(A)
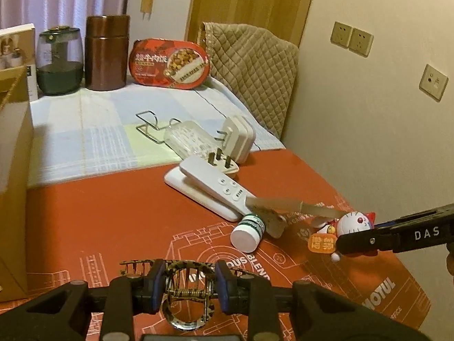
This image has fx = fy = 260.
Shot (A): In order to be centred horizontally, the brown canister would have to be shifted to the right.
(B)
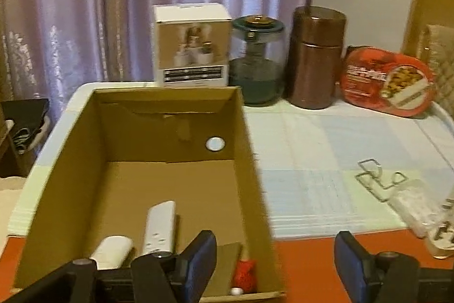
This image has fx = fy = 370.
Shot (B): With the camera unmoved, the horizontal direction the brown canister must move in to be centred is left.
